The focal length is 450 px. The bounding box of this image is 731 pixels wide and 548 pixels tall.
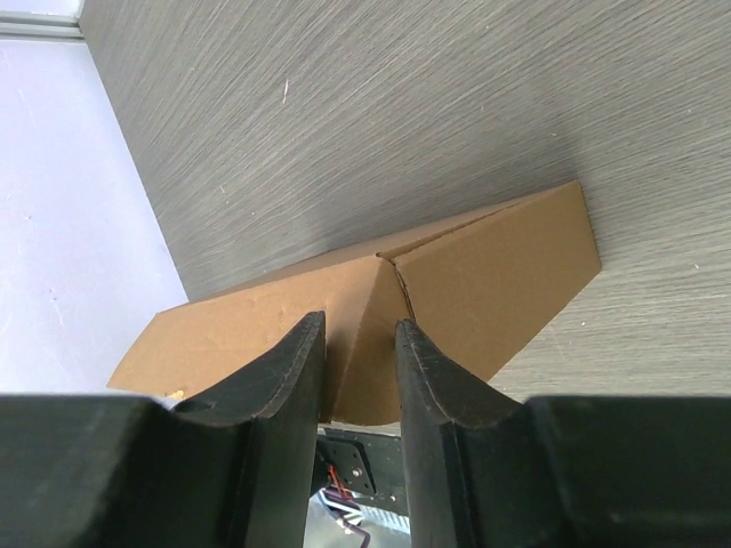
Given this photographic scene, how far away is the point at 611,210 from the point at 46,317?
767 millimetres

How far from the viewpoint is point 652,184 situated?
0.249 metres

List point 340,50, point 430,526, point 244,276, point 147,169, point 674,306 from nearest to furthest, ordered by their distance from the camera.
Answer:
point 430,526, point 674,306, point 340,50, point 244,276, point 147,169

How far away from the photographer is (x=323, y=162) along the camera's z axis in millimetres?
426

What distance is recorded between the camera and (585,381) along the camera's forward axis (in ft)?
1.026

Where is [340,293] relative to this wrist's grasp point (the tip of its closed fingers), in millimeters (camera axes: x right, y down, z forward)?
(-6, -11, 6)

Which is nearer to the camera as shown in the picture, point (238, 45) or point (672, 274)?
point (672, 274)

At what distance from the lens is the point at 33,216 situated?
68.9 centimetres

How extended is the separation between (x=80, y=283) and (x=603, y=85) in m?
0.766

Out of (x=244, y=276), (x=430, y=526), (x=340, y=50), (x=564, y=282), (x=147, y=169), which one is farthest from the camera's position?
(x=147, y=169)

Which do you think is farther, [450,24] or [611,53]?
[450,24]

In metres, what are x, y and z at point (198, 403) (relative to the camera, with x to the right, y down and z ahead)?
(-0.029, 0.023, 0.077)

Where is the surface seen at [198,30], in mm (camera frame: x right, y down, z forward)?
(-192, -276, 503)

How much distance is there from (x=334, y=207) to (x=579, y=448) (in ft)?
1.356

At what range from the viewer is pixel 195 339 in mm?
229

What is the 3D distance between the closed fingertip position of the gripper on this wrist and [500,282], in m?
0.075

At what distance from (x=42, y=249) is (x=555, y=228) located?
0.756 metres

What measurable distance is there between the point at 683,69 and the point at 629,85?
0.080 feet

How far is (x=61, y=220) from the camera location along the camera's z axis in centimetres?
71.2

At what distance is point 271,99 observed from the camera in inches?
17.76

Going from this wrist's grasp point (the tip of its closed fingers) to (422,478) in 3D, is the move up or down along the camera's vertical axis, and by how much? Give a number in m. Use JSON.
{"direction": "down", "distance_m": 0.019}

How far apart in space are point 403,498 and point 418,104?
0.414 m

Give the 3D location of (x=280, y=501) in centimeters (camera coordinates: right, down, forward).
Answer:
(-1.5, 3.9, 7.6)

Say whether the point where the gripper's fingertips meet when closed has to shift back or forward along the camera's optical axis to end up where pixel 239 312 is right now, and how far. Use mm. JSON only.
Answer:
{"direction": "forward", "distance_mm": 59}

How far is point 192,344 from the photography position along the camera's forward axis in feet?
0.755

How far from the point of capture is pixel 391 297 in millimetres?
148

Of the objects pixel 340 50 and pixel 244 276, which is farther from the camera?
pixel 244 276
